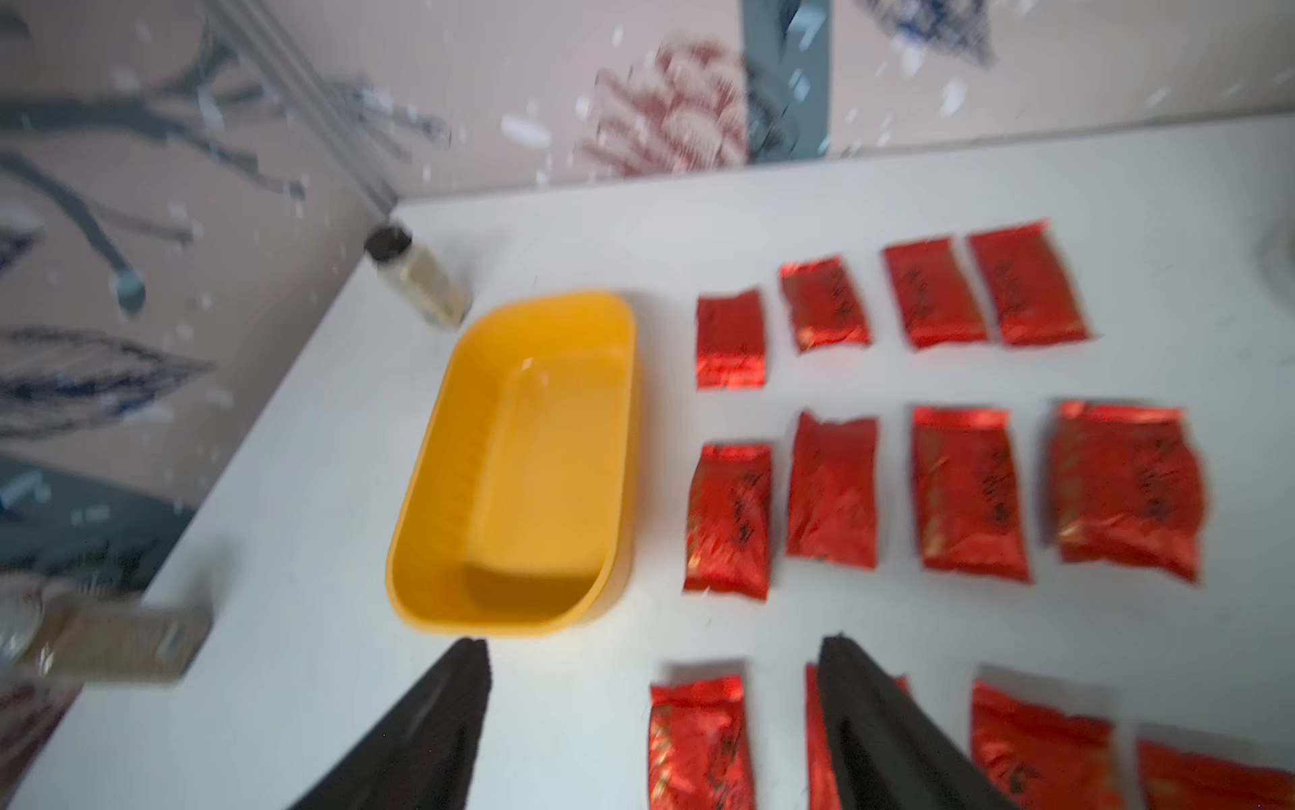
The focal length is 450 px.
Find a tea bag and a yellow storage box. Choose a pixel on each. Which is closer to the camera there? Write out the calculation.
Tea bag: at (698, 744), depth: about 25.1 cm
Yellow storage box: at (517, 463), depth: about 38.7 cm
Compare the depths: 25.1 < 38.7
Closer to the camera: tea bag
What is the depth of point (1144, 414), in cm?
26.9
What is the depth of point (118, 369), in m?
0.45
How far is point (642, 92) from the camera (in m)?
0.51
